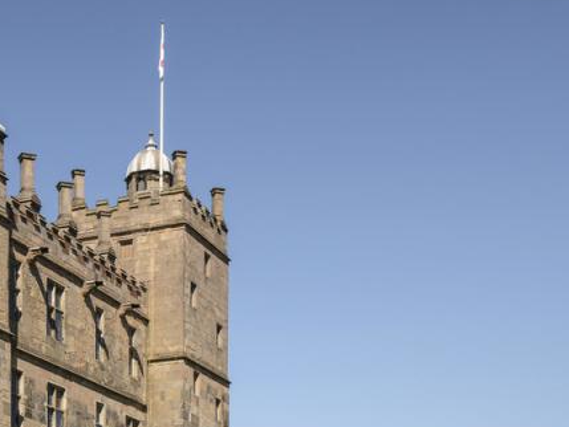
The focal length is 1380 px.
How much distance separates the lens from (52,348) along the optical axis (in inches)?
1779

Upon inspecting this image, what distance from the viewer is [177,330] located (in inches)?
2087

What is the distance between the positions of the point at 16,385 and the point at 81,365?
527 centimetres

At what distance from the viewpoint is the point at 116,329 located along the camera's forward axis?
50779mm

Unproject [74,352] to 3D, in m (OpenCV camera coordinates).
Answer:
(-7.21, 4.79, 46.97)

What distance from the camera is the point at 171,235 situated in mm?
53752

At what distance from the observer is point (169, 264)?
53.7 m

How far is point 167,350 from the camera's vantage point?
52971 millimetres

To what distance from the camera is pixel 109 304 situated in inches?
1981

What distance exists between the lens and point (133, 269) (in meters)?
54.2

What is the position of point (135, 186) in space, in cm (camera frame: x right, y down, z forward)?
(-618, -114, 5718)

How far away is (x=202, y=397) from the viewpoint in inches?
2151

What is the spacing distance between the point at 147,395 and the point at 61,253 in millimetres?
8971

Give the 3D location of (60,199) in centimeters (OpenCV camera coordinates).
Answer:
(-896, -57, 5463)
